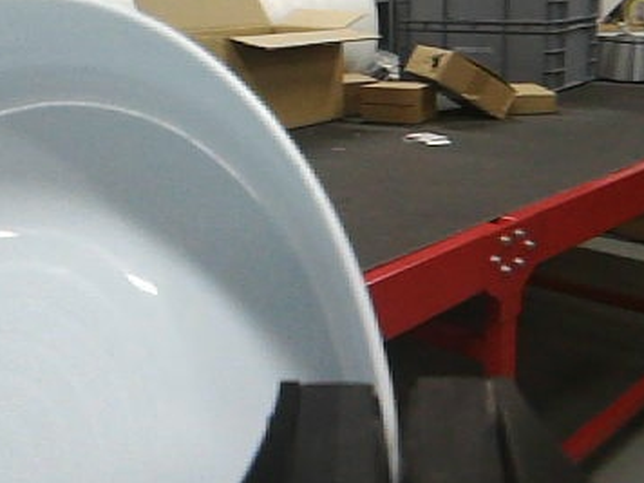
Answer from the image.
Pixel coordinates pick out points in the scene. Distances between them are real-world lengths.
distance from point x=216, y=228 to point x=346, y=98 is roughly 1.744m
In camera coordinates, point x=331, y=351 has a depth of 0.151m.
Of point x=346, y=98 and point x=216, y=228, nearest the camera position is point x=216, y=228.
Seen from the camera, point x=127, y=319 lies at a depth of 0.171m.
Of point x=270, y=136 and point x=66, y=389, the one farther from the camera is point x=66, y=389.
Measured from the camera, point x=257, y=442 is 0.158m away.
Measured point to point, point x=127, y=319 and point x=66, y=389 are 0.017m apart.
